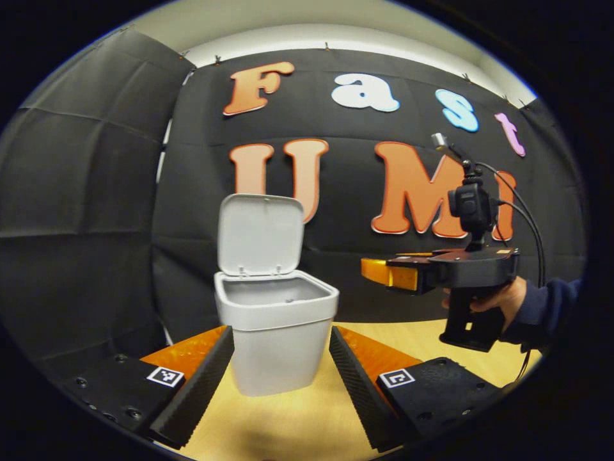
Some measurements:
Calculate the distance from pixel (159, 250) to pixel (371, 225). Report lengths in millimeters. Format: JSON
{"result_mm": 838}
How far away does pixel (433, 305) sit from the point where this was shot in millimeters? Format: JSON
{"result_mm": 691}
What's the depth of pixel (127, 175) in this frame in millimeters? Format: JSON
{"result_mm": 497}
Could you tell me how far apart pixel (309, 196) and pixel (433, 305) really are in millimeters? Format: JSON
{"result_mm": 715}
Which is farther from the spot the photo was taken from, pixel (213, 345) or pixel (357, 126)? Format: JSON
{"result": "pixel (357, 126)"}
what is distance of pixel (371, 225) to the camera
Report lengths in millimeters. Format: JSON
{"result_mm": 651}
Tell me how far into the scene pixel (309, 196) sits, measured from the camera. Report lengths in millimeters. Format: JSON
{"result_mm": 659}
